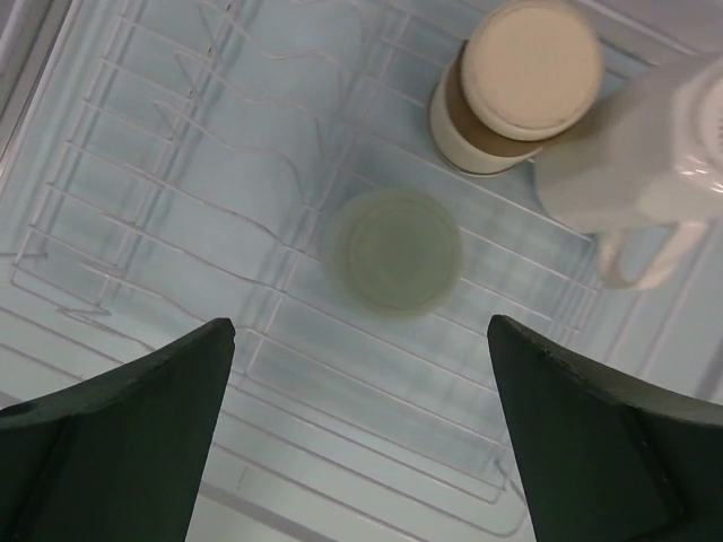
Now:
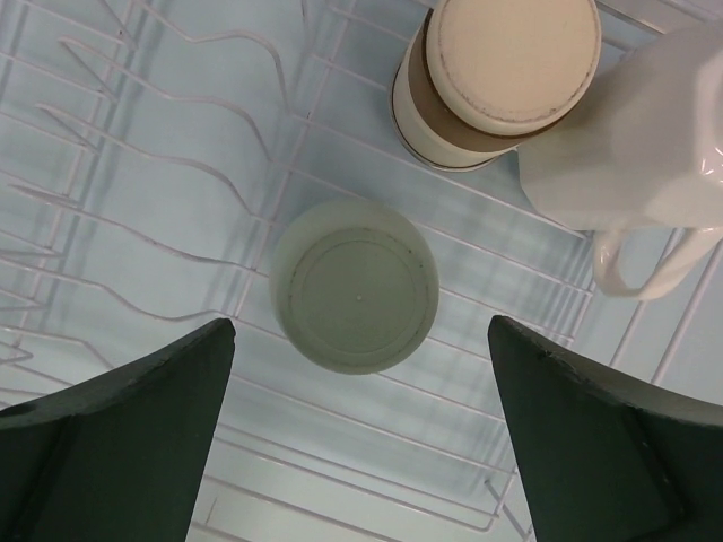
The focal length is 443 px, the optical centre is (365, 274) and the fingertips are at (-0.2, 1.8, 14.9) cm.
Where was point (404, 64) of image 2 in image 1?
[441, 84]
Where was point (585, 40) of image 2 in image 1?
[588, 67]
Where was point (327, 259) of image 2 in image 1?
[378, 221]
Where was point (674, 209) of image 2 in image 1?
[660, 205]
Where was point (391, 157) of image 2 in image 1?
[425, 162]
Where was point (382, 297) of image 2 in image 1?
[418, 254]
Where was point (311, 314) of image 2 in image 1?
[363, 267]
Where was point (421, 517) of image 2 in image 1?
[440, 488]
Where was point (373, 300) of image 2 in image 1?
[412, 256]
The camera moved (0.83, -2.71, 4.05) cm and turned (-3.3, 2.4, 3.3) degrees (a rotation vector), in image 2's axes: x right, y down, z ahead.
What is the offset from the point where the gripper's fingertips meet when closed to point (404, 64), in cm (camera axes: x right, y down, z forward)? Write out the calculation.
Match in image 1: (441, 84)
Lens distortion: small, but there's too little parallax to triangulate reliably
Depth: about 20.4 cm
Right of the camera = (x - centre x) * depth / focal length = (404 - 365) * 20.4 / 443 = 1.8 cm
Down from the camera = (y - centre y) * depth / focal length = (64 - 274) * 20.4 / 443 = -9.7 cm
From the fingertips = (right, down, depth) - fingertips = (1.8, -9.7, 20.4) - (-0.2, 1.8, 14.9) = (2.0, -11.5, 5.5) cm
Between the fingers? no
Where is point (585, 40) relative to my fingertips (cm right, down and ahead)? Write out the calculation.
Match in image 1: (588, 67)
Lens distortion: small
With the camera's turn undone = (588, 67) rotated by (3.3, -2.4, -3.3) degrees = (558, 27)
Parallax in x = 558 - 585 = -27 px
Pixels from centre = 558 - 365 = 193 px
Depth = (focal length * move right - pixels from centre * move ahead) / parallax = (443 * 0.83 - 193 * 4.05) / (-27) = (367.69 - 781.65) / (-27) = -413.96 / (-27) = 15.3 cm
Right of the camera: about 7.7 cm
Down from the camera: about -8.2 cm
From the fingertips = (right, down, depth) - fingertips = (7.7, -8.2, 15.3) - (-0.2, 1.8, 14.9) = (7.9, -10.0, 0.4) cm
Between the fingers? no
